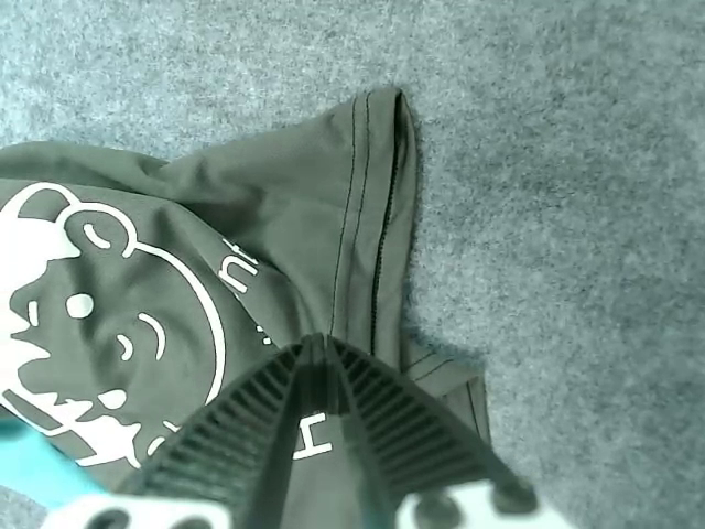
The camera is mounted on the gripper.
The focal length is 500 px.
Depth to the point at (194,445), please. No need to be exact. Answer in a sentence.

It's 9 cm away.

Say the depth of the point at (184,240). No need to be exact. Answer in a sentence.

The point at (184,240) sits about 21 cm away.

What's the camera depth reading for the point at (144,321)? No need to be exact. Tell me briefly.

Roughly 20 cm.

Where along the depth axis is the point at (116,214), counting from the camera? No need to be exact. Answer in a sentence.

I'd estimate 19 cm.

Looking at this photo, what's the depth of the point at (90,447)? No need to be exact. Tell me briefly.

22 cm from the camera.

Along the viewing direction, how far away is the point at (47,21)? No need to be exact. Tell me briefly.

About 23 cm.

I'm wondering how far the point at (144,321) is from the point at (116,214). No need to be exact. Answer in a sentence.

The distance is about 4 cm.

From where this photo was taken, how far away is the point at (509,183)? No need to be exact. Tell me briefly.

Depth: 22 cm.

